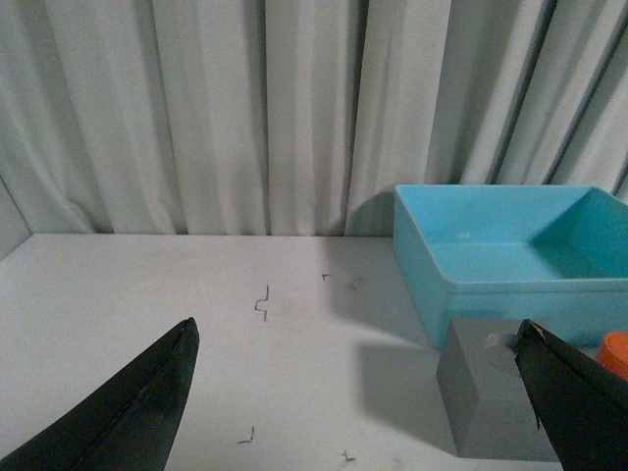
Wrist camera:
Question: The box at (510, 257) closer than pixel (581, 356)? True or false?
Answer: False

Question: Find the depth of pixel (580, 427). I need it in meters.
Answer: Roughly 0.079 m

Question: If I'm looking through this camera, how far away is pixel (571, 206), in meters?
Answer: Roughly 0.597 m

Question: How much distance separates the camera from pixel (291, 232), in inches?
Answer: Roughly 25.1 in

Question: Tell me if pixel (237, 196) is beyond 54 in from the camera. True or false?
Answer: False

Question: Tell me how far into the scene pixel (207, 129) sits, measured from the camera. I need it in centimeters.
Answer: Roughly 53.0 cm

